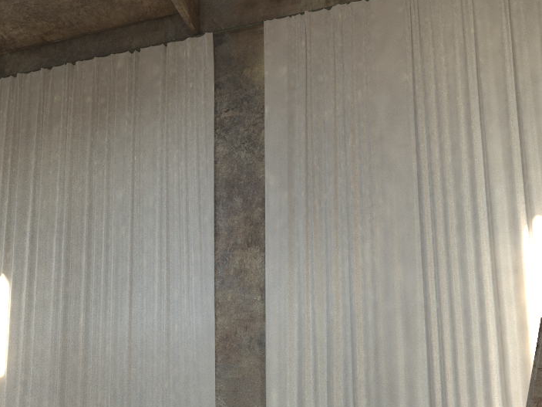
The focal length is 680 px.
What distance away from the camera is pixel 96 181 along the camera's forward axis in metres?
12.9

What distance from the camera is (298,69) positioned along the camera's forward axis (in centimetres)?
1254

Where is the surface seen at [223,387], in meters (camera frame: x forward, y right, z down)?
(11.04, -0.79, 3.05)

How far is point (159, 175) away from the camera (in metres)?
12.6

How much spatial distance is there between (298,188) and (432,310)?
3.06m

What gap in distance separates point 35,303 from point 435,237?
7.23 m

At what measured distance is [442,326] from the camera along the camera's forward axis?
33.8ft

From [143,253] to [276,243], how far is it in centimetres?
247

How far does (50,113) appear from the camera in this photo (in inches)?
541

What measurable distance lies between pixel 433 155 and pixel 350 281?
239 cm

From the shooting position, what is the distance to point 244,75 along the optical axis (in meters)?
13.0

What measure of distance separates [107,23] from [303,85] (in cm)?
441

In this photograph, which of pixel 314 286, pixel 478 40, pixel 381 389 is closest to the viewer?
pixel 381 389

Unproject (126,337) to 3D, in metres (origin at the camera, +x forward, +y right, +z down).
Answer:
(11.66, -2.56, 2.34)

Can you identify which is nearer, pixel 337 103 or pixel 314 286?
pixel 314 286

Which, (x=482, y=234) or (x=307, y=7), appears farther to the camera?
(x=307, y=7)

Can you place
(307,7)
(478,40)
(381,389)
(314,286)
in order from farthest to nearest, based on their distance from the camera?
(307,7), (478,40), (314,286), (381,389)

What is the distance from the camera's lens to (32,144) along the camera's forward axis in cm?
1364

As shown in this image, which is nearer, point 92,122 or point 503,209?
point 503,209

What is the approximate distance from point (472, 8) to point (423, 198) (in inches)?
132

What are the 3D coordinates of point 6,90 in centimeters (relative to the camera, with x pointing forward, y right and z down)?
(1427, -544, -229)

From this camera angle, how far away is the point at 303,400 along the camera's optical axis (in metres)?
10.4

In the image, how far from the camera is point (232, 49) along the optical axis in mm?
13284
